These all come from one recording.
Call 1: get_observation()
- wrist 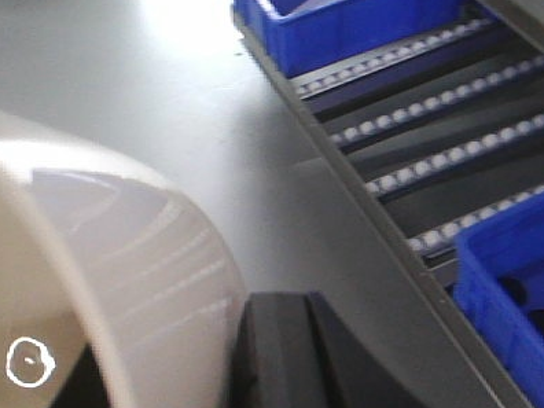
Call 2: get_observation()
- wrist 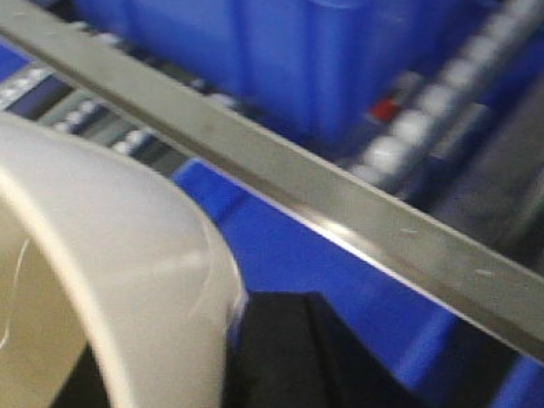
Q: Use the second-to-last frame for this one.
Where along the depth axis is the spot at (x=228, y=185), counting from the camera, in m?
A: The camera is 1.51 m from the spot at (x=228, y=185).
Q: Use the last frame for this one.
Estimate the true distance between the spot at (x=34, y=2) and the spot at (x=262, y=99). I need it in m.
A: It's about 0.28 m.
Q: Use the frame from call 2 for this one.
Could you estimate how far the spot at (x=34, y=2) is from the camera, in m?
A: Maybe 0.69 m.
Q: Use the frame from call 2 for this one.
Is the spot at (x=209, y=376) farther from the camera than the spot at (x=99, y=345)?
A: Yes.
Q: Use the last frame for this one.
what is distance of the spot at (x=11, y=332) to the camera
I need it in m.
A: Close to 0.16 m.
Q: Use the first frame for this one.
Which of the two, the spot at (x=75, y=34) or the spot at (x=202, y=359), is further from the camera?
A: The farther one is the spot at (x=75, y=34).
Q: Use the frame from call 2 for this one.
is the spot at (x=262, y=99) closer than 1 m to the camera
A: Yes.
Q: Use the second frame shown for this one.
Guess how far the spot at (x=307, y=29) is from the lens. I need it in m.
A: The depth is 0.50 m.
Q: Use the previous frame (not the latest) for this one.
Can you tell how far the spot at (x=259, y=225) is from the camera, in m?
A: About 1.43 m.
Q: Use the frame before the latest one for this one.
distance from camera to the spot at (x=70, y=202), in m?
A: Its depth is about 0.08 m.
